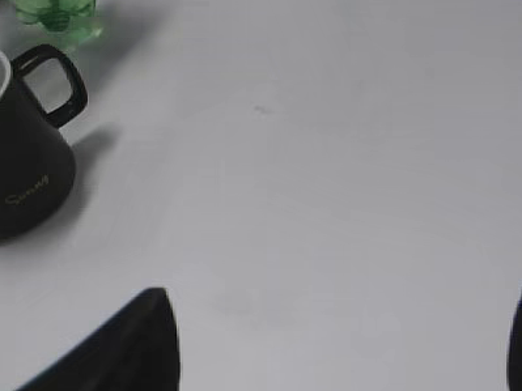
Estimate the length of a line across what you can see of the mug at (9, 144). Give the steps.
Real size: about 10.6 cm
Edge pixels: (9, 60), (9, 237)
Size in the image = 237 - 60 = 177 px
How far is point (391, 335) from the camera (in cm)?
34.9
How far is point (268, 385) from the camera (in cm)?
33.4
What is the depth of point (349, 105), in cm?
46.1
